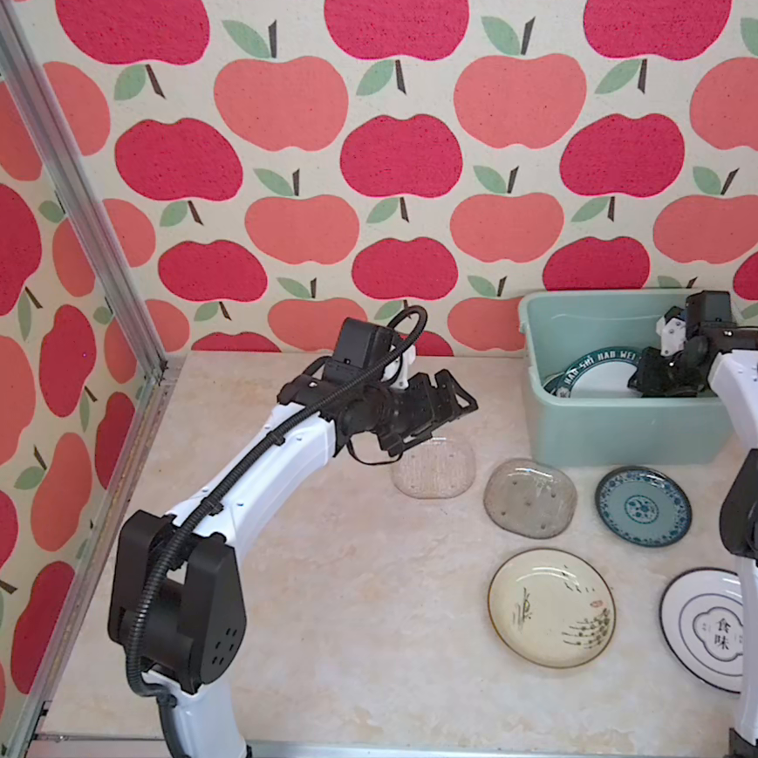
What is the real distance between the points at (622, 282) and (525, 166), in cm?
28.7
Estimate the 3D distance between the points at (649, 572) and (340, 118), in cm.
81.0
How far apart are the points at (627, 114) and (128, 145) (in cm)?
73.3
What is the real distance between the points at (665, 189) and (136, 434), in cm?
101.9
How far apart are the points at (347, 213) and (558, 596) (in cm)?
68.3
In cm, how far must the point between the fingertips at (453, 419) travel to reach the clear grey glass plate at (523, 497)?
24.8
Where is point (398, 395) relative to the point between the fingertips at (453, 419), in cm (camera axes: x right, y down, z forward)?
-7.1, -2.9, -10.4
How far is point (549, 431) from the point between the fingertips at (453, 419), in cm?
20.7
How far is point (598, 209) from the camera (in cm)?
104.2
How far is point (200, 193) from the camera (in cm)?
101.4
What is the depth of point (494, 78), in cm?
89.6
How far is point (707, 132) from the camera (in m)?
0.94
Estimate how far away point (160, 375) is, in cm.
125.2
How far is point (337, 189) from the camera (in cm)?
100.9
